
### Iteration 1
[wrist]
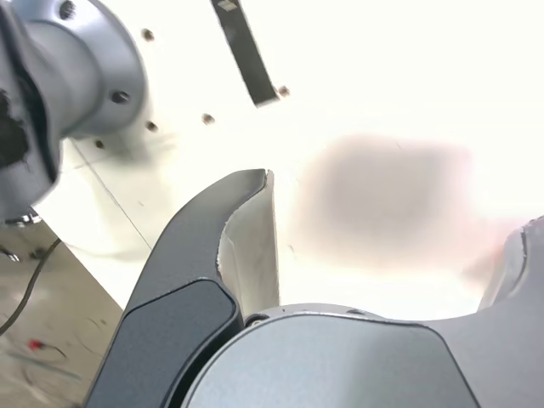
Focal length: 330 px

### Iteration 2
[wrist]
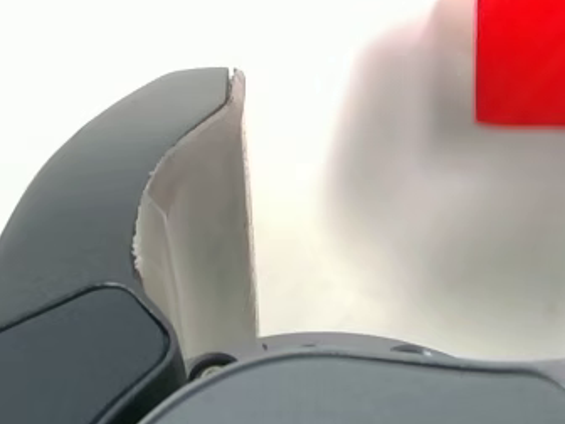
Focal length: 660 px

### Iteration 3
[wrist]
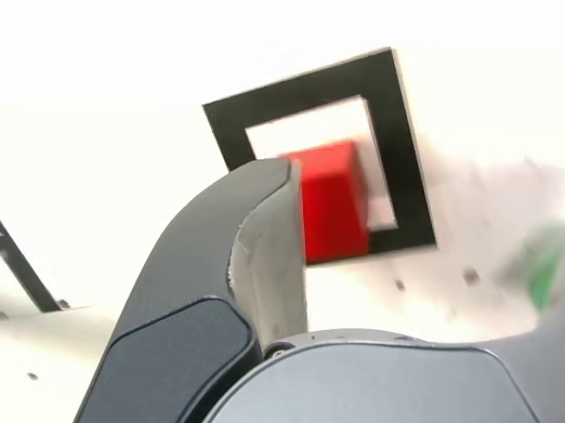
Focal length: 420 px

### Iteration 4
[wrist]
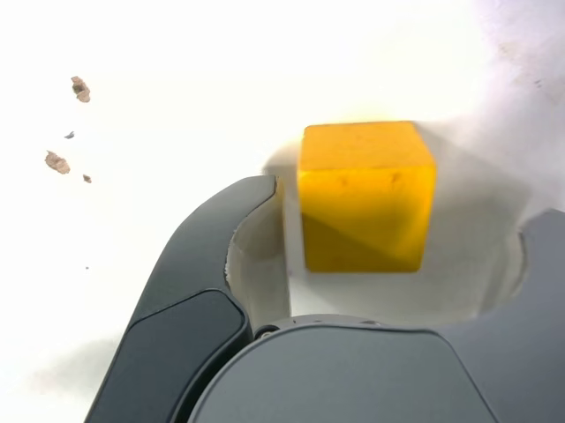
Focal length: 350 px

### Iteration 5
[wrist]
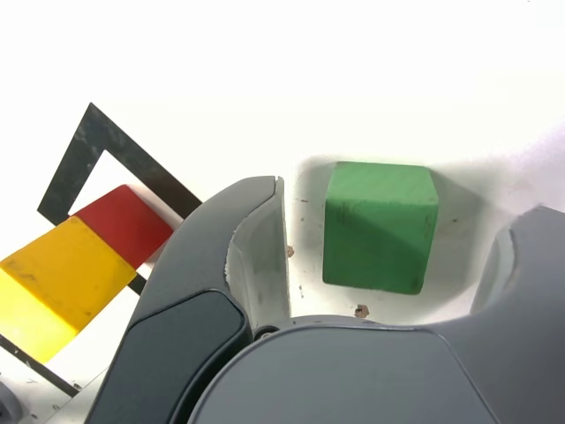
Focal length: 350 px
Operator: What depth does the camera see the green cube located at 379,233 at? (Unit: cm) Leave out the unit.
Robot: 12.7
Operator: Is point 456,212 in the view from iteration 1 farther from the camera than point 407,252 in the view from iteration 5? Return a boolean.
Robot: True
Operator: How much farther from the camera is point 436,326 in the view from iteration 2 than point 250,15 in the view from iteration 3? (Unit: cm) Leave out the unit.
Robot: 5.4
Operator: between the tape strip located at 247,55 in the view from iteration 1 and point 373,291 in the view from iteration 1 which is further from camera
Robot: point 373,291 in the view from iteration 1
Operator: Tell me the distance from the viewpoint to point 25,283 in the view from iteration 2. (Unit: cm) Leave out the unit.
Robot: 7.6
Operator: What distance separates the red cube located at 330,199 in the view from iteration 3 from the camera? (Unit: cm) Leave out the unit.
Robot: 18.1
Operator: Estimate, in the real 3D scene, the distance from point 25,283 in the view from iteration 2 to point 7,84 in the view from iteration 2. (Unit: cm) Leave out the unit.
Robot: 18.3
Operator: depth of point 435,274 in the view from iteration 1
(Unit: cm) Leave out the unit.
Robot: 31.3
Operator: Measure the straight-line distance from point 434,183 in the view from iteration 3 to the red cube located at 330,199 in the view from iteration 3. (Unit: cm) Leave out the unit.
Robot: 6.2
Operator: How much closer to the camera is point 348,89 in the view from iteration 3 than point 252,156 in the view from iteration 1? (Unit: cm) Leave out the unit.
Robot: 8.1
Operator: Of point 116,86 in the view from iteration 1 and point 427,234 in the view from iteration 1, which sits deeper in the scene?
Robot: point 427,234 in the view from iteration 1
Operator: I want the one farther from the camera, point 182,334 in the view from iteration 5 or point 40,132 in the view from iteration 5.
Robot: point 40,132 in the view from iteration 5
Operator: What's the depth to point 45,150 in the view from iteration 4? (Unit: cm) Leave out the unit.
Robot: 15.2
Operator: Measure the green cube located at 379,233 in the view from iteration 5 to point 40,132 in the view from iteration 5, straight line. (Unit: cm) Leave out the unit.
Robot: 19.5
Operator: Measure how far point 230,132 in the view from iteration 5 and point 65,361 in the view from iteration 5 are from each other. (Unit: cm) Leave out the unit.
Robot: 28.0
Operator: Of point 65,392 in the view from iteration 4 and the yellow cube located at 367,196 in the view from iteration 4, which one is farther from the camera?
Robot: point 65,392 in the view from iteration 4
